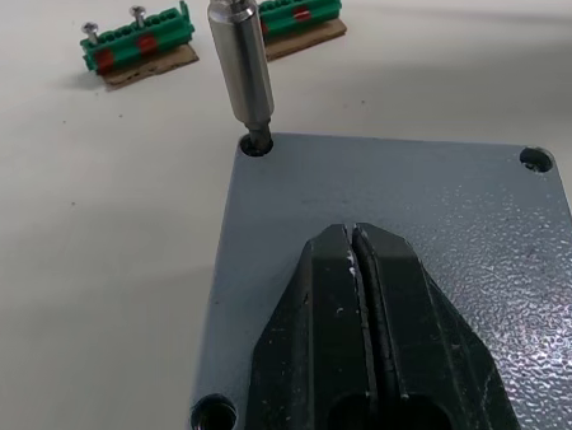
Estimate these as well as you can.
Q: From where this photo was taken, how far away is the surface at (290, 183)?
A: 11.0 centimeters
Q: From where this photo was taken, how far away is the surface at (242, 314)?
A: 9.1 centimeters
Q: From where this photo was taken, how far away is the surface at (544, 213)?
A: 10.6 centimeters
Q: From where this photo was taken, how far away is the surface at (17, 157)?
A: 18.0 centimeters
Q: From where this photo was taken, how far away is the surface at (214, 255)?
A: 14.6 centimeters
